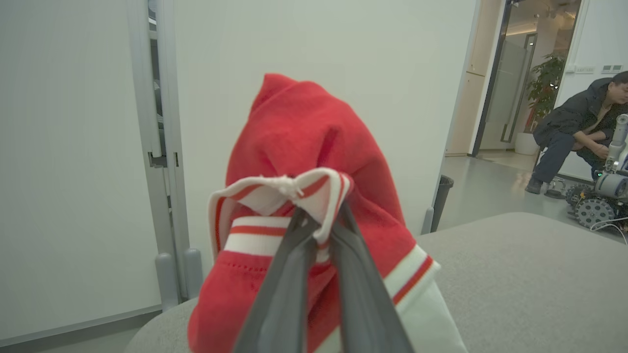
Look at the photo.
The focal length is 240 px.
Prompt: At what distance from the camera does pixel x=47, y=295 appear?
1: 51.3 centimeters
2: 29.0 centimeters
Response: 1: 51.3 centimeters

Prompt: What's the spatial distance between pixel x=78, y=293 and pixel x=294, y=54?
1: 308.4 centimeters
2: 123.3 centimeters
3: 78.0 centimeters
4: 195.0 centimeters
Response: 3: 78.0 centimeters

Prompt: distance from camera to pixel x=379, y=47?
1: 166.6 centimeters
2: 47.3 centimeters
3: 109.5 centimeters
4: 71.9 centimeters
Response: 4: 71.9 centimeters

